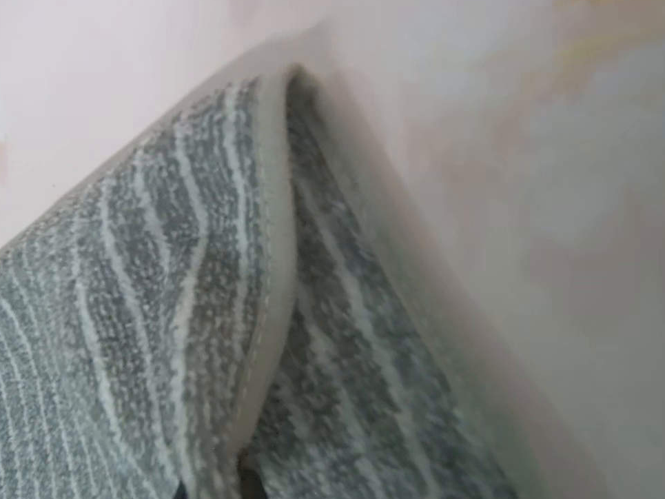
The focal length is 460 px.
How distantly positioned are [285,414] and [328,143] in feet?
0.204

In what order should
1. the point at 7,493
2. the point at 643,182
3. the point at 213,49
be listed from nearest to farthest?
1. the point at 643,182
2. the point at 213,49
3. the point at 7,493

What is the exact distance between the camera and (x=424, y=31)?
110 mm

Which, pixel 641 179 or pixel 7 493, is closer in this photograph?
pixel 641 179

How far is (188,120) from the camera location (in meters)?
0.119

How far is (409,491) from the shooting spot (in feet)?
0.378

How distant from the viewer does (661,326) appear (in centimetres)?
10.2

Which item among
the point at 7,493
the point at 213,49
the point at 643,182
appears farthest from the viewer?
the point at 7,493

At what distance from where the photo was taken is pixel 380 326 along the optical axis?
113mm

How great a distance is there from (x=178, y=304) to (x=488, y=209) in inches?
2.90

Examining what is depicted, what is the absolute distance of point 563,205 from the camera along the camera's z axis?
0.105m

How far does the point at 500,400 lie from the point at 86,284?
113 millimetres

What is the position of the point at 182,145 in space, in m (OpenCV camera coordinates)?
(-0.040, -0.026, 0.116)

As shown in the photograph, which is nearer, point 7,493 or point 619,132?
point 619,132

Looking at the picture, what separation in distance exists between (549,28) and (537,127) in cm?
1.8

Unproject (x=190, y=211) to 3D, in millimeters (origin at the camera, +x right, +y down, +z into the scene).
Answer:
(-37, -9, 115)

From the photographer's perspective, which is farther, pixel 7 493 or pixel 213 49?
pixel 7 493

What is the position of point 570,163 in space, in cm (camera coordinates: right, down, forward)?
(4.4, -1.6, 10.4)

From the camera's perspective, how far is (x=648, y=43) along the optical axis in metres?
0.099

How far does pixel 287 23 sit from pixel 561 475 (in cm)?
11.2

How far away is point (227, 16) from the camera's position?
12.3 centimetres

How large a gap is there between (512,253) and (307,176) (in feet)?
0.150

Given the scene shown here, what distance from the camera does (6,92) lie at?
158mm
